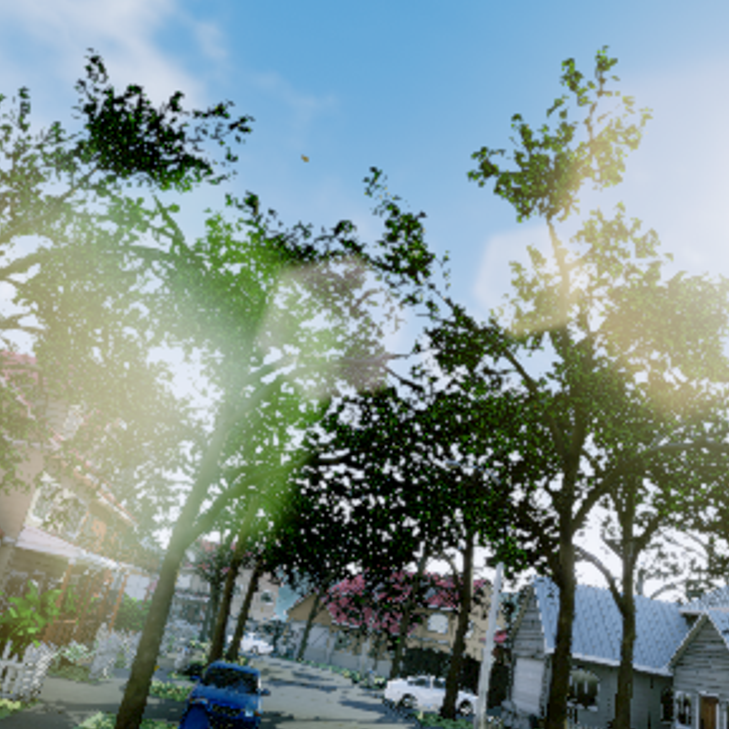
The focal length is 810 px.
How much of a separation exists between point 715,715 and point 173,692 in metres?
20.6

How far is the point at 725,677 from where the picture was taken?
31217 millimetres

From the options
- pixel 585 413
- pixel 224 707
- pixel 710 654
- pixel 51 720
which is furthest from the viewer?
pixel 710 654

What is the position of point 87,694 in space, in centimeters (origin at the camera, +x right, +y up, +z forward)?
(-684, -834, 2230)

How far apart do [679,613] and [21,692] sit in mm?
32791

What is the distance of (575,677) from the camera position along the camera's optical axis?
37.0 m

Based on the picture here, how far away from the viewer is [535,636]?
39536mm

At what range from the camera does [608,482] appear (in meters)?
22.4

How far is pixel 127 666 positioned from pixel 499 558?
18567 mm

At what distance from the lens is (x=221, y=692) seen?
64.7 ft

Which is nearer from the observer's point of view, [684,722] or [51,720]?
[51,720]

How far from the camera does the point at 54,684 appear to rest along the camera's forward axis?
22957 mm

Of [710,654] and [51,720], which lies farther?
[710,654]

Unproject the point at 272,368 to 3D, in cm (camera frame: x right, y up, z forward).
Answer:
(-195, -4, 1883)

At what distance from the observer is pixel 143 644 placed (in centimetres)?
1595

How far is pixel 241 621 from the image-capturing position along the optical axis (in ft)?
172

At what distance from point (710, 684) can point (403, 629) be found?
74.7 feet

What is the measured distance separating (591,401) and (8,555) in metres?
18.6

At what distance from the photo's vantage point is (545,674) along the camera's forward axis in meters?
37.0

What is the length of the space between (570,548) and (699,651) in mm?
14301

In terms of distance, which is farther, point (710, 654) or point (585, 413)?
point (710, 654)

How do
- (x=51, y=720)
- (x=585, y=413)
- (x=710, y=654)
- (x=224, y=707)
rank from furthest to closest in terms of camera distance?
(x=710, y=654)
(x=585, y=413)
(x=224, y=707)
(x=51, y=720)

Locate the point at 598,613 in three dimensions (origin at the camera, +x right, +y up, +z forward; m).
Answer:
(11.66, -12.03, 39.37)
